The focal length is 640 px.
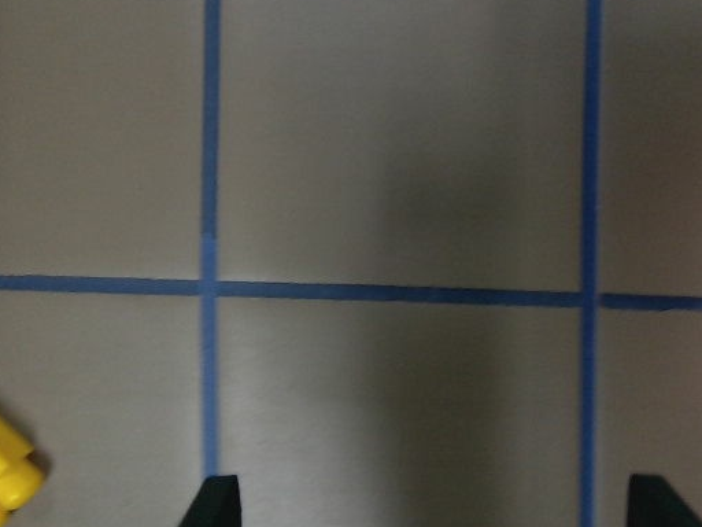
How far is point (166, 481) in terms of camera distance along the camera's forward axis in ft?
1.347

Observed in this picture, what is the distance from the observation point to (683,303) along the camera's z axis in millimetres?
400

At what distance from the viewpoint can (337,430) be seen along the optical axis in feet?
1.336

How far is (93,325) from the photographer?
408 millimetres

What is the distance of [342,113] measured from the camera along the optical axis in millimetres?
400

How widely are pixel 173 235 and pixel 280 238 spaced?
0.066 metres

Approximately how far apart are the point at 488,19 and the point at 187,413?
0.313 meters

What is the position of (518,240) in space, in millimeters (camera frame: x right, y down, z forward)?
(107, -14, 401)

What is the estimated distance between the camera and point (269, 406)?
407 millimetres

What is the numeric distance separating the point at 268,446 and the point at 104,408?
10.5 centimetres

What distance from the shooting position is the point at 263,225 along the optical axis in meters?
0.404

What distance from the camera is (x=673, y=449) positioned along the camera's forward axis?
402mm

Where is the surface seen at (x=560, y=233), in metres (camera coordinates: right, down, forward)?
(0.134, -0.019, 0.400)

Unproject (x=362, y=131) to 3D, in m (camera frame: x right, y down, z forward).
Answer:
(0.007, -0.084, 0.400)

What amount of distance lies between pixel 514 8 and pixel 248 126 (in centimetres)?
18.4

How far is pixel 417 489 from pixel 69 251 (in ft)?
0.870

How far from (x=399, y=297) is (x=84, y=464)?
22.5cm

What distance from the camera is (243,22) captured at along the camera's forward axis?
0.400 meters
